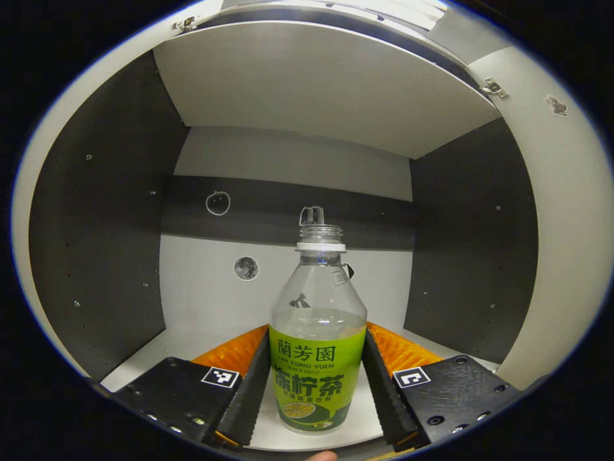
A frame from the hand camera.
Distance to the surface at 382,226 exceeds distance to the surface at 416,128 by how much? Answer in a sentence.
The distance from the camera to the surface at 382,226 exceeds that to the surface at 416,128 by 9.5 cm.
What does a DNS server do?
It translates domain names into IP addresses so computers can find each other on a network.
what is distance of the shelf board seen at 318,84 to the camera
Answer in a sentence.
The camera is separated from the shelf board seen at 318,84 by 20.5 cm.
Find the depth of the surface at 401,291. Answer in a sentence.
From the lens, the surface at 401,291 is about 37.6 cm away.
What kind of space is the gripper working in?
It's inside an open cabinet-like enclosure with dark side panels and a pale base.
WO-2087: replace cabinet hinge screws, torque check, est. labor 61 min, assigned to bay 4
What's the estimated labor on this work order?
61 min
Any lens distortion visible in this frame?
Yes, it has a strong fisheye look with curved edges and black corners.
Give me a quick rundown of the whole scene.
A wrist-type camera looks into a cabinet-like box with dark sides and a grey and white back. In front, a clear plastic bottle with a green label sits between two black gripper fingers with orange parts behind them. Square black-and-white markers are visible on both sides of the gripper.
